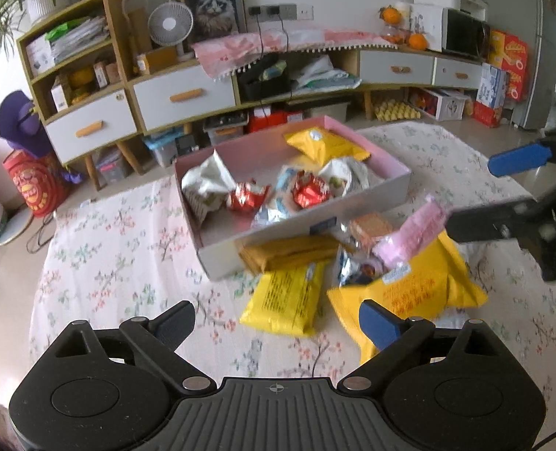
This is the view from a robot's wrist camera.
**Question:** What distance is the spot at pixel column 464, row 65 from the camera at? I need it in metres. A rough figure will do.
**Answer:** 1.08 m

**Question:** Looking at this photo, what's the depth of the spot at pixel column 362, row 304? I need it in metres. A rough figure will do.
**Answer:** 0.12 m

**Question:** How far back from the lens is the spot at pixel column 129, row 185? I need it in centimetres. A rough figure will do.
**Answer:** 101 cm

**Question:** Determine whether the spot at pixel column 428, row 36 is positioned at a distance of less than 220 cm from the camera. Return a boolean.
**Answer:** true

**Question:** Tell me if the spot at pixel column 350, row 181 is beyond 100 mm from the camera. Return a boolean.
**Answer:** true

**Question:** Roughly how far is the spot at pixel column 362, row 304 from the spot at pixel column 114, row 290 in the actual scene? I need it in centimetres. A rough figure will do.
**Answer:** 27 cm

